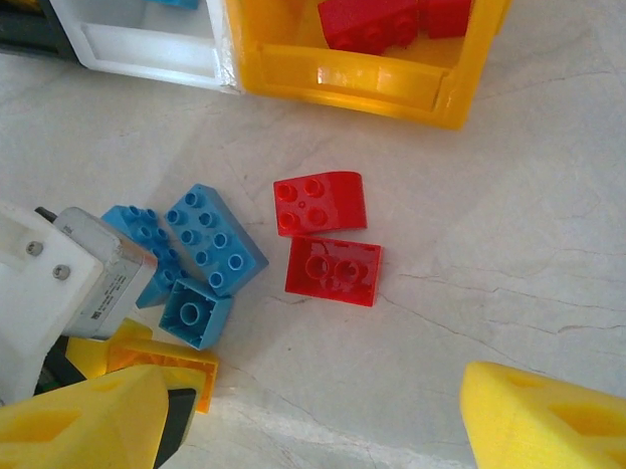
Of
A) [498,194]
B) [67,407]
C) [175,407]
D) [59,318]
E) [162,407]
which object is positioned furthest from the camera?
[498,194]

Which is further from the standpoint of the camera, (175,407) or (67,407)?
(175,407)

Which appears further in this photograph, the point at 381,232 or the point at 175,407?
the point at 381,232

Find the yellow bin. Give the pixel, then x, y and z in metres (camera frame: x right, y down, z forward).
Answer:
[351, 82], at (0.019, -0.075, 0.196)

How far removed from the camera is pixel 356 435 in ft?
0.728

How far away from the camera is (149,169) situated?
10.69 inches

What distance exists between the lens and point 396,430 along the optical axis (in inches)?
8.50

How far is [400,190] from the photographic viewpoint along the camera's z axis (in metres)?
0.223

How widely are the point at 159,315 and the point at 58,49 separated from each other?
0.188 meters

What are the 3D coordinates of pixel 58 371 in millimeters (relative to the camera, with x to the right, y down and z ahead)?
(-105, 56, 159)

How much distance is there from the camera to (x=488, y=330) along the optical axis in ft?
0.676

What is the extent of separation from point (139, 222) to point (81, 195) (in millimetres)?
74

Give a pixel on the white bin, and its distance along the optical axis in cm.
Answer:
(151, 52), 22.9 cm

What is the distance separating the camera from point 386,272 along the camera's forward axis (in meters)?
0.223

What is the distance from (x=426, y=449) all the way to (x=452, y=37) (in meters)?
0.224

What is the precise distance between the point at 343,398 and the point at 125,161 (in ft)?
0.711

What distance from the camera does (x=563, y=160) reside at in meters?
0.201

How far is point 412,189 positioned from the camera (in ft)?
0.726

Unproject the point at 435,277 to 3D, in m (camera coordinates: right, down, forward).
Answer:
(0.066, 0.023, 0.215)
